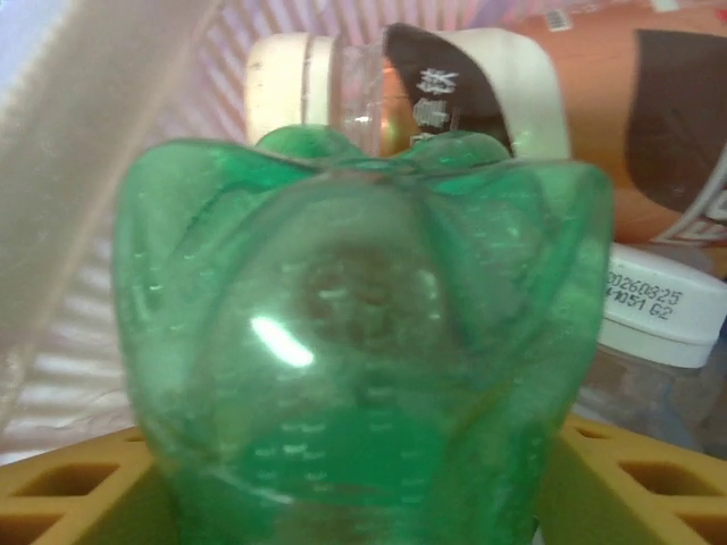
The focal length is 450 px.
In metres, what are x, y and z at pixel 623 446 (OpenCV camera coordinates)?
(0.043, 0.029, 0.074)

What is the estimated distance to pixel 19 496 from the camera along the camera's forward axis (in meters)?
0.062

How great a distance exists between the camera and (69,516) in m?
0.057

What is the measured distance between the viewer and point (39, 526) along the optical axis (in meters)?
0.059

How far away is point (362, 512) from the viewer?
0.197 feet

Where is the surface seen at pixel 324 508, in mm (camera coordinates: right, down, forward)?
(-5, 32, 60)

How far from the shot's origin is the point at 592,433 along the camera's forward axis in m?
0.080

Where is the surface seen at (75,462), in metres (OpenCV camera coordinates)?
(-0.047, 0.031, 0.072)

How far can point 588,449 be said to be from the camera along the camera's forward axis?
0.074m

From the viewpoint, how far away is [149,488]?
70mm

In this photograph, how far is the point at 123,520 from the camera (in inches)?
2.51

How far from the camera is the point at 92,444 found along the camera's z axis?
0.250 feet
